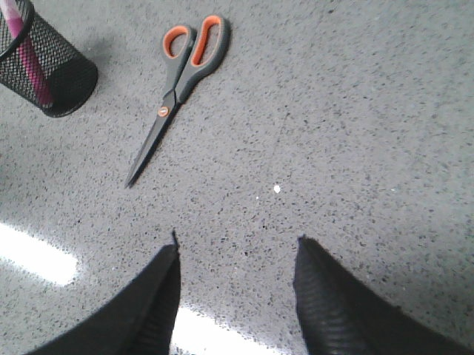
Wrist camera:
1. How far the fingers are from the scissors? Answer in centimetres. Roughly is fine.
about 28 cm
